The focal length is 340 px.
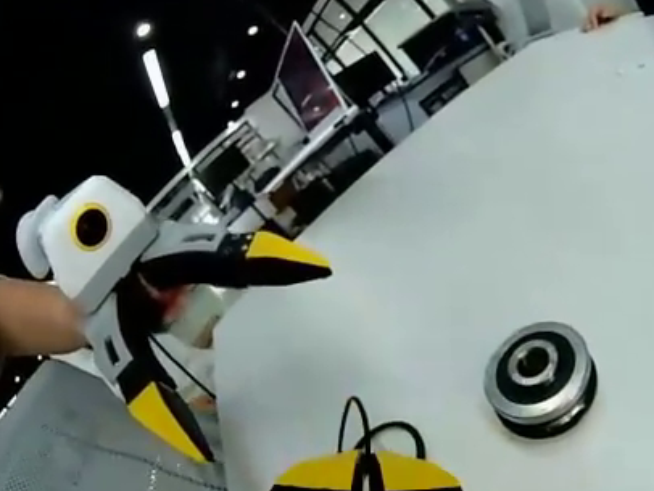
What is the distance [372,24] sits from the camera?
121.08 inches

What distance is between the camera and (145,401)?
133mm

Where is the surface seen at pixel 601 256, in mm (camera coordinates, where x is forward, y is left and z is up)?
(130, -136, -2)

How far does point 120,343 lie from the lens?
158mm

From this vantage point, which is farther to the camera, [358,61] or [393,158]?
[358,61]

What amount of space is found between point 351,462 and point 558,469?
0.072 metres

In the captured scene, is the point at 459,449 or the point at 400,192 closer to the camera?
the point at 459,449

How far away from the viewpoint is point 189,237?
0.683ft

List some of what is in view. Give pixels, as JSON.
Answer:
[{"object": "rubber ring", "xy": [368, 432]}]

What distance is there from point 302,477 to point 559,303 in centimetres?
13.4

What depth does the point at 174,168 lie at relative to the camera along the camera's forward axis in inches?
172.80

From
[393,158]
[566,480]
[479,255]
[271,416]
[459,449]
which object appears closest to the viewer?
[566,480]

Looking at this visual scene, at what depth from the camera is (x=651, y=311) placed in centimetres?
8.9

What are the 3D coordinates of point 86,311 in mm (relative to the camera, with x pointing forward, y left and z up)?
(171, 151, -35)

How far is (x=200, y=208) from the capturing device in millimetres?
4129

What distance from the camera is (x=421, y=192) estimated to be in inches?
14.47

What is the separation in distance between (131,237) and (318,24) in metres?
4.144

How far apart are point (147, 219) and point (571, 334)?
0.770 feet
